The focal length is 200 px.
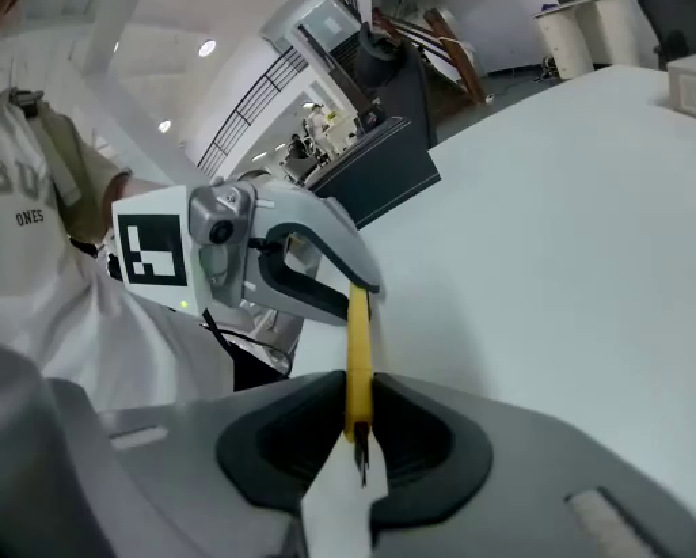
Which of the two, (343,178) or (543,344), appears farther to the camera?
(343,178)

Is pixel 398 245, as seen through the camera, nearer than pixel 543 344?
No

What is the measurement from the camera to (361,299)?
0.495 feet

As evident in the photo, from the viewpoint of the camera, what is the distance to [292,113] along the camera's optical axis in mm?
5572

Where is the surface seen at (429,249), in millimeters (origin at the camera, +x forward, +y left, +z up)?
(186, -79, 29)

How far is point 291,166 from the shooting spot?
7.897ft

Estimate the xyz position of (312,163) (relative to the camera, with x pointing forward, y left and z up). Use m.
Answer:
(2.482, 0.489, 1.531)

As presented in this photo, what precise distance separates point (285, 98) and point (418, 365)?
291.95 inches

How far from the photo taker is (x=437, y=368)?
0.116 metres

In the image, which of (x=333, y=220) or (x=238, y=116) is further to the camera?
(x=238, y=116)

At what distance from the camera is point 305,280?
0.624 feet

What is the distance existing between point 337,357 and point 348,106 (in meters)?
2.884

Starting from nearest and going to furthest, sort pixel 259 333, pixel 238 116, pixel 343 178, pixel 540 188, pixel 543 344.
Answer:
pixel 543 344 < pixel 540 188 < pixel 343 178 < pixel 259 333 < pixel 238 116

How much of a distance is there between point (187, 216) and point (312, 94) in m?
7.172

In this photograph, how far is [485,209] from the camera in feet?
0.542

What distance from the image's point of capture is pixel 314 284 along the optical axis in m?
0.191

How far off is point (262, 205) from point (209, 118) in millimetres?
8104

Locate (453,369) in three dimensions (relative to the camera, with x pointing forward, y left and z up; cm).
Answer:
(10.9, -6.3, -5.6)

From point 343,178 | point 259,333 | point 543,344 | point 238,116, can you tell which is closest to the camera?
point 543,344

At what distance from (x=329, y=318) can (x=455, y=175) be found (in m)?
0.242

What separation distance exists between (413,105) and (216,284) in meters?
0.656

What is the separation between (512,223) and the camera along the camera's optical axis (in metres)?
0.136

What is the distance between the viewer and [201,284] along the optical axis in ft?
0.453
